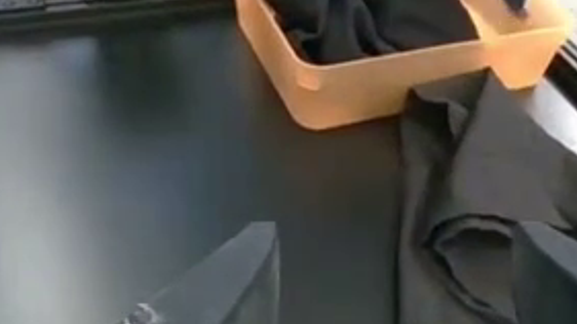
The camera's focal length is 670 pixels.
1. Camera distance of pixel (317, 316)? (Unit: cm) Leave out the unit.
40.0
2. I need to know which of pixel (325, 288) and pixel (118, 68) is farther from the camera.
pixel (118, 68)
3. Pixel (409, 62) from pixel (181, 39), distance? (Unit: cm) Leave out the unit.
21.6
4. Has pixel (181, 39) got more than 30cm of space between it and the camera? (yes/no)
Yes
5. Looking at this photo, what's the depth of pixel (467, 320)? (Unit: cm) Leave out the unit.
39.6
